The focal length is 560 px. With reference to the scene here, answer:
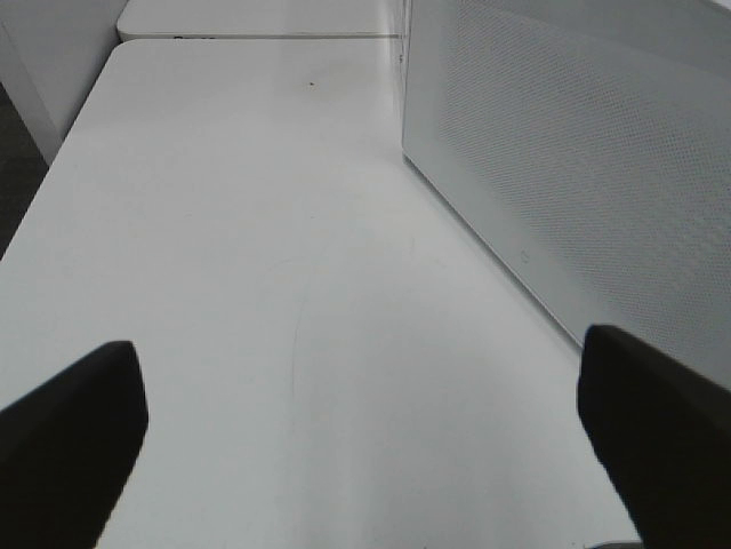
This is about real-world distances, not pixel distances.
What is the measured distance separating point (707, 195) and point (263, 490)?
0.296m

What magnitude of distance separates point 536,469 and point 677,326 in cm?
12.6

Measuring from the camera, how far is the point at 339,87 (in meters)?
0.636

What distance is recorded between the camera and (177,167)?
0.548 metres

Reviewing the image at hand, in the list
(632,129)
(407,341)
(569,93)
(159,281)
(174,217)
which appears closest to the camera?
(632,129)

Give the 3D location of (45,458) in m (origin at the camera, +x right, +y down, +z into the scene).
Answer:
(-0.049, 0.032, 0.087)

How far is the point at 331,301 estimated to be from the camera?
0.446 m

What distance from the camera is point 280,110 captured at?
0.608 m

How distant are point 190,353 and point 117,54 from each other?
0.438m

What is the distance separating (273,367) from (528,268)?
20.5cm

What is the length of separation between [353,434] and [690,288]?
219 millimetres

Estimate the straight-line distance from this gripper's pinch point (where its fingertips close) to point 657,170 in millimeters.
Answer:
232

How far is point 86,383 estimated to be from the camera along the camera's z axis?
0.323 ft

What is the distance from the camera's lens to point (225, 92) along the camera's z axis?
2.065ft

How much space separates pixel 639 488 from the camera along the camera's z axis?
0.334ft

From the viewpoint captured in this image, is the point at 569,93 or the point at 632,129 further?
the point at 569,93

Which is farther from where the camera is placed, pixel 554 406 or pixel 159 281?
pixel 159 281

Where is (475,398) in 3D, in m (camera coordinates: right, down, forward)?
(0.078, 0.103, 0.392)

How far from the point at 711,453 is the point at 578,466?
31.4 centimetres

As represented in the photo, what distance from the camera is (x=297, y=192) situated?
52.5 centimetres

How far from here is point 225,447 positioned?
370 mm

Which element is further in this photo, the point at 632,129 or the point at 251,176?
the point at 251,176

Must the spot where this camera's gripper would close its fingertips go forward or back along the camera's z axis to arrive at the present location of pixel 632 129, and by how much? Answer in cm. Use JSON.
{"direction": "forward", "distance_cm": 16.9}

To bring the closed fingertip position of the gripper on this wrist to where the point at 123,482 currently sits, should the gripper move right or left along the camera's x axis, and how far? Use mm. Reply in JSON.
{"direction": "left", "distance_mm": 48}

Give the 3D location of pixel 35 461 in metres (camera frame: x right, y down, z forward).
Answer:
(-0.049, 0.031, 0.085)

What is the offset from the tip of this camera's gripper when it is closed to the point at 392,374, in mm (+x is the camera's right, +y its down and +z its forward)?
(21, 58, 283)

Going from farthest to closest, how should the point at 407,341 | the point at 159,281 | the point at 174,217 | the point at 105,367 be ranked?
the point at 174,217 → the point at 159,281 → the point at 407,341 → the point at 105,367
